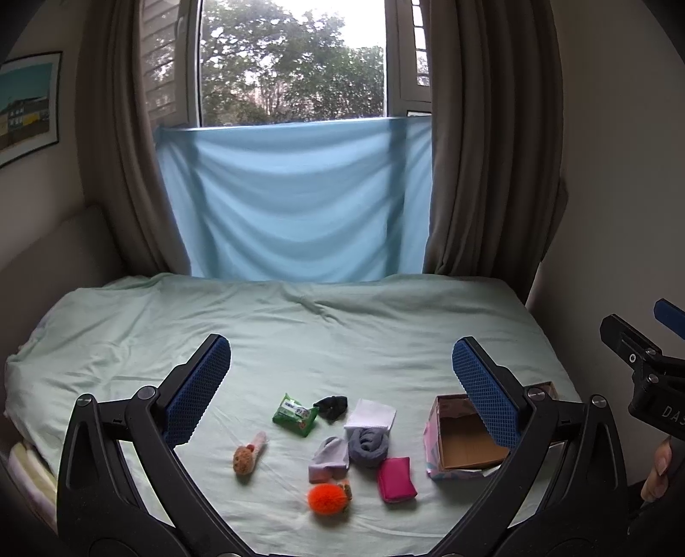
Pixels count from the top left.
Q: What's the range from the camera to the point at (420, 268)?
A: The depth is 1.162 m.
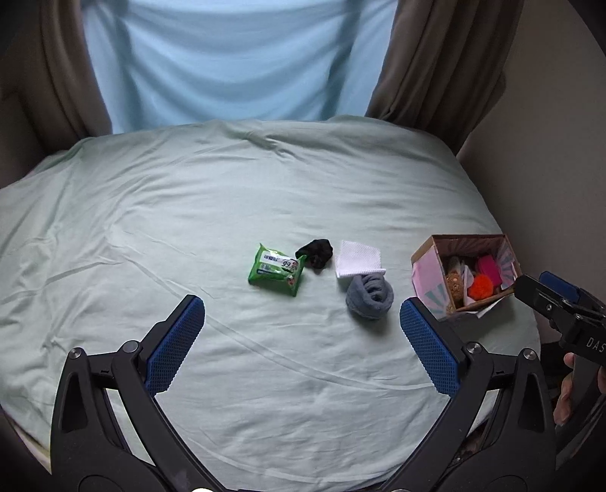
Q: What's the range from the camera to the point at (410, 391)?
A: The depth is 0.341 m.
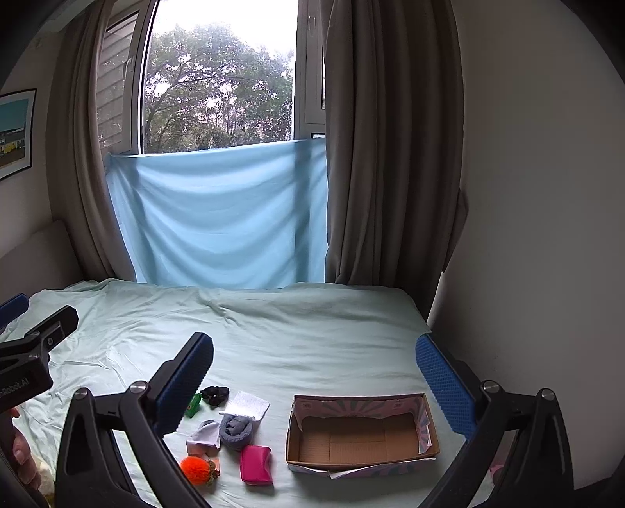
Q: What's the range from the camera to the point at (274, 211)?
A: The depth is 1.060 m.
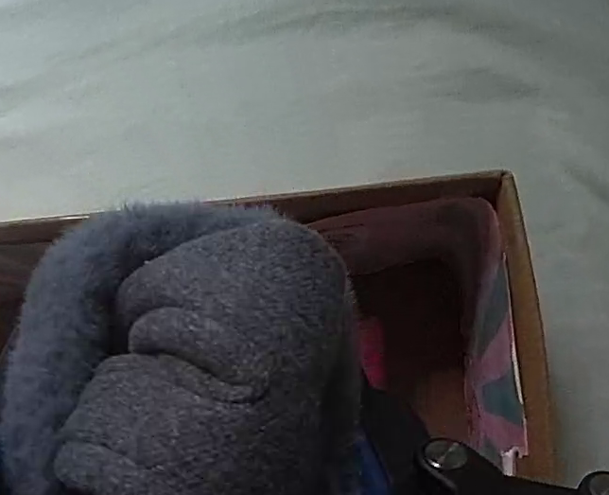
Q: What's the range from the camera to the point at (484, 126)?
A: The depth is 0.262 m.
